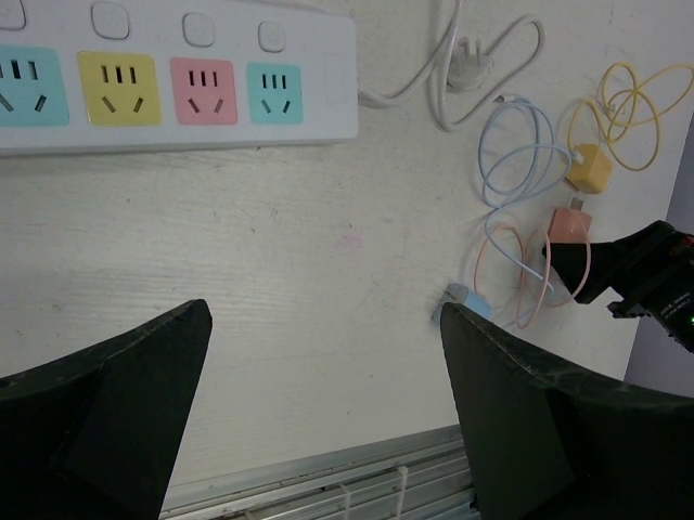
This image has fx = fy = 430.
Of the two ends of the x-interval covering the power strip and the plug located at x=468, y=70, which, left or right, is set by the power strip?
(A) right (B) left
(B) left
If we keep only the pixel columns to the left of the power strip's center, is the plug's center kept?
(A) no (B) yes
(A) no
